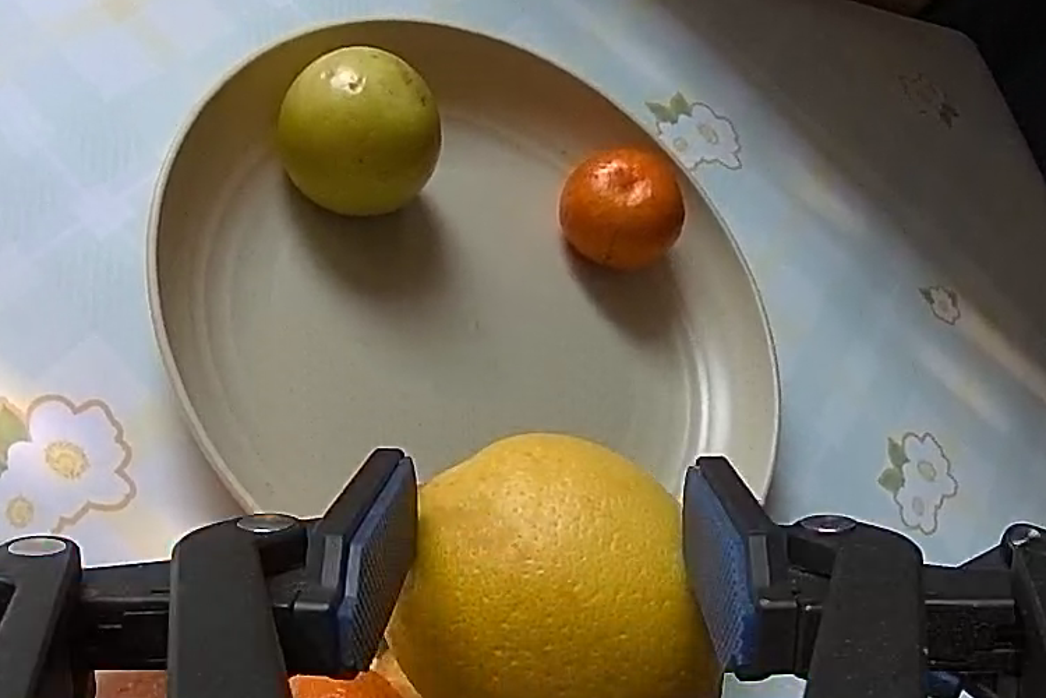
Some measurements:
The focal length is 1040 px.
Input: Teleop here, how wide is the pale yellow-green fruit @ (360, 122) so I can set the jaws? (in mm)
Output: 46mm.
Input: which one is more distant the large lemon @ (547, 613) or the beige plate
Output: The beige plate.
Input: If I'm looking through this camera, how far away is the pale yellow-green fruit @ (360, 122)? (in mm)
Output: 275mm.
